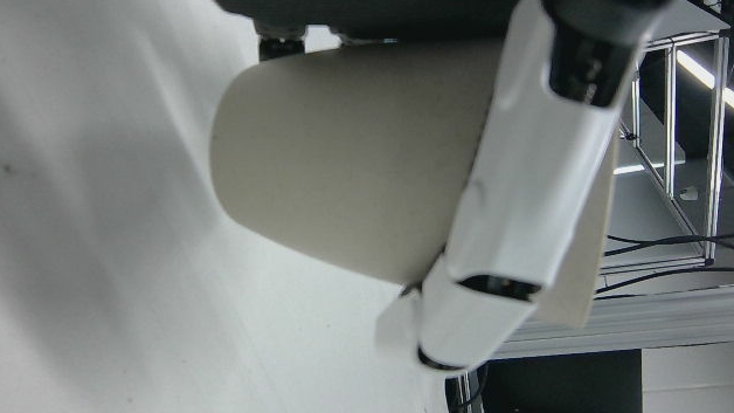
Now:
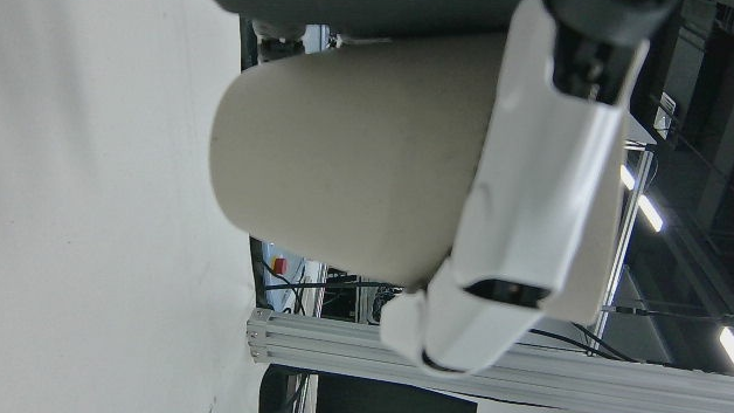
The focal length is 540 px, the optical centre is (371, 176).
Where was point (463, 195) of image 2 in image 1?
moved
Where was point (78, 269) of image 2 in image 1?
[338, 345]
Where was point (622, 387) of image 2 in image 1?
out of view
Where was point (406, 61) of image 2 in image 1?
moved
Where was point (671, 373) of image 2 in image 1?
out of view
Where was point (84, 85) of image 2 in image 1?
hidden
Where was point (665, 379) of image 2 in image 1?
out of view
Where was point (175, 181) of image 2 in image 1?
hidden
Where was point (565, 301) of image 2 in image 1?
on the gripper
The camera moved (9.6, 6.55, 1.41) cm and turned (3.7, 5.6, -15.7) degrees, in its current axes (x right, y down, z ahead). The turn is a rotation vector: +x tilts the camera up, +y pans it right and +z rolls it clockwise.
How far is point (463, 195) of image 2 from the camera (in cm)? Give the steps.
In image 1: it moved, so can't triangulate
Depth ~ 10.5 cm
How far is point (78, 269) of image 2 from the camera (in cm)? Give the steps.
In image 1: (338, 345)
Lens distortion: small
Without the rotation = (338, 345) rotated by (-3.7, -5.6, 15.7) degrees = (233, 363)
Shift in x = 233 - 78 = 155 px
Pixels from centre = 233 - 371 = -138 px
Depth = (focal length * move right - pixels from centre * move ahead) / shift = (540 * 9.6 - (-138) * 1.41) / 155 = (5184 - (-194.58)) / 155 = 5378.58 / 155 = 34.7 cm
